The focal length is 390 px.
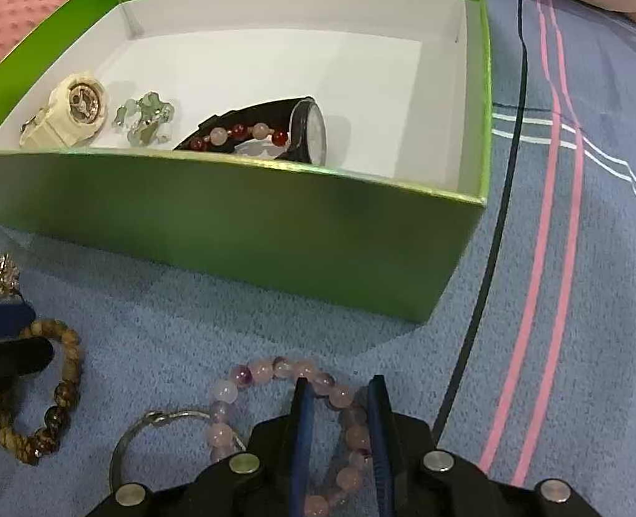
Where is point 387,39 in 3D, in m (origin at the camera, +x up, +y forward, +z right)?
(0.149, 0.226, 0.043)

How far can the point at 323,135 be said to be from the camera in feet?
0.550

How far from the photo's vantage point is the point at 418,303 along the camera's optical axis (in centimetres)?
12.3

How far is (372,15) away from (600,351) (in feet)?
0.776

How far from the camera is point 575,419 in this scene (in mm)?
112

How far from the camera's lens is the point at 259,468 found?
0.072m

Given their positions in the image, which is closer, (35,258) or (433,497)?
(433,497)

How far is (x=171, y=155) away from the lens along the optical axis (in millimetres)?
87

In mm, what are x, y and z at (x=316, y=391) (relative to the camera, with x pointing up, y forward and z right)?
(-46, 127, -1)

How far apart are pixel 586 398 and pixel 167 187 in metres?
0.163

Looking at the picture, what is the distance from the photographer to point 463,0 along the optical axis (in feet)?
0.626

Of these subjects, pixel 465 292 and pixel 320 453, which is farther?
pixel 465 292

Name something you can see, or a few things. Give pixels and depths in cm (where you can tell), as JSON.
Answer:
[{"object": "green box", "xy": [248, 222], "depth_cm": 10.6}, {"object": "brown wooden bead bracelet", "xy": [64, 384]}, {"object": "black watch", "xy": [299, 132], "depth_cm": 14.2}, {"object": "silver bangle", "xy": [144, 421]}, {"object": "blue striped sheet", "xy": [629, 259], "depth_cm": 14.0}, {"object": "red-pink bead bracelet", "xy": [237, 132]}]

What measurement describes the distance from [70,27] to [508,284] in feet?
1.075

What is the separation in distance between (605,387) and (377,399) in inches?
3.87

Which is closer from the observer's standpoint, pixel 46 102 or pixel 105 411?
pixel 105 411

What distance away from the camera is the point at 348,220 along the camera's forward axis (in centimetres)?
9.2

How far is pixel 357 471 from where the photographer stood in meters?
0.112
